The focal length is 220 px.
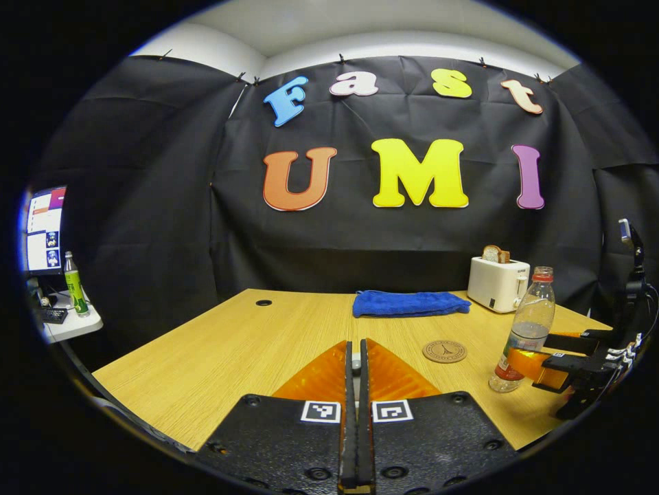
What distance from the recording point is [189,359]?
305 millimetres

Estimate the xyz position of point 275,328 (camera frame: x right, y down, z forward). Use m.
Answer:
(-0.138, 0.223, 0.497)

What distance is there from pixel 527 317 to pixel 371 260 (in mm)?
585

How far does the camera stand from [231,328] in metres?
0.477

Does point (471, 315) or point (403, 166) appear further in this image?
point (403, 166)

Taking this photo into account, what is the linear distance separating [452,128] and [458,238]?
1.688ft

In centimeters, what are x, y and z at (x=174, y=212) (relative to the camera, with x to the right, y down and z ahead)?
(-64.4, -16.6, 72.8)

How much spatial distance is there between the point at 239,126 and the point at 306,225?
2.360 ft

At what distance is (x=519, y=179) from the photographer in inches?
21.99

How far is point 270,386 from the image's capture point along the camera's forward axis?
0.270m

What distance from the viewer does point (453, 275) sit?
0.679 metres

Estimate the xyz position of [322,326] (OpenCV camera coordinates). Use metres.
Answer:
(-0.020, 0.220, 0.512)

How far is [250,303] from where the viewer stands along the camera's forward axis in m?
0.675

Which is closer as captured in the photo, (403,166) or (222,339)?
(222,339)

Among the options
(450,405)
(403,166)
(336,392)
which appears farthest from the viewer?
(403,166)

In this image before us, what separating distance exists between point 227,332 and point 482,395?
0.535 meters

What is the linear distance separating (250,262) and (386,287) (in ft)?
1.874

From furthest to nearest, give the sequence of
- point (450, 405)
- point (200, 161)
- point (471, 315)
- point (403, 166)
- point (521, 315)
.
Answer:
point (200, 161) > point (403, 166) > point (471, 315) > point (521, 315) > point (450, 405)

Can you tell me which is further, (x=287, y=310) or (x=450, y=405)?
(x=287, y=310)

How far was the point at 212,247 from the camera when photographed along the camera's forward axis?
2.932 feet

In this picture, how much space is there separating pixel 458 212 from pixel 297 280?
0.659 metres

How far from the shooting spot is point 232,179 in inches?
34.69

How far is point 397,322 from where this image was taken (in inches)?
19.90
